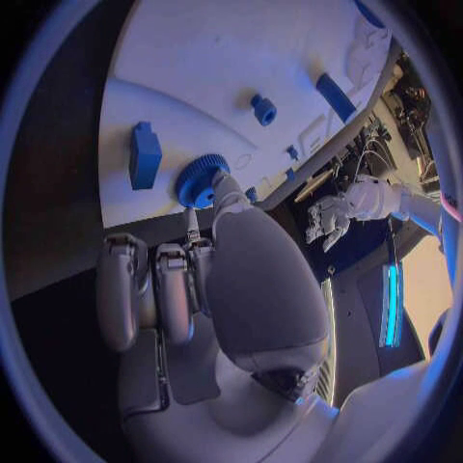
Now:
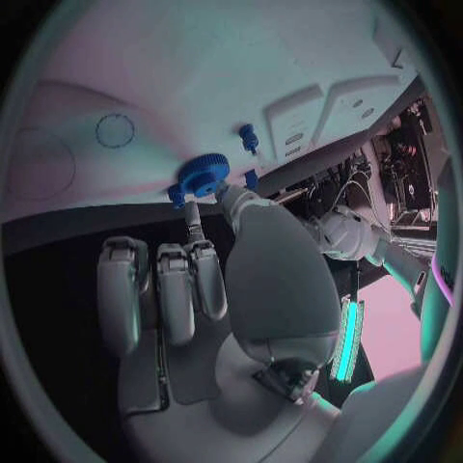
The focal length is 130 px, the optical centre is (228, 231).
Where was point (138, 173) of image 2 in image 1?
[238, 183]
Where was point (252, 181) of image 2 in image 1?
[291, 176]
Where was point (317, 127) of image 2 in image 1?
[327, 130]
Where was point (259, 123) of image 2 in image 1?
[296, 143]
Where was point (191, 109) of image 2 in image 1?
[271, 147]
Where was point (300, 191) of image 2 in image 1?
[326, 174]
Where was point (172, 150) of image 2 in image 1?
[257, 168]
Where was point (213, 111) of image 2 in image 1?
[279, 145]
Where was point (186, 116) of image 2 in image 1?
[268, 150]
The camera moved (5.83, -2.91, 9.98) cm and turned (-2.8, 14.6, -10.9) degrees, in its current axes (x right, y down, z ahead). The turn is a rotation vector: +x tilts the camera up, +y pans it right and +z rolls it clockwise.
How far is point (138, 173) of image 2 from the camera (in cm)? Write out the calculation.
In image 1: (238, 183)
Lens distortion: too large to triangulate
Depth by eye ≈ 9.6 cm
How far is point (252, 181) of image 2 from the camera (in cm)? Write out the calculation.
In image 1: (291, 176)
Lens distortion: too large to triangulate
Depth by eye ≈ 20.7 cm
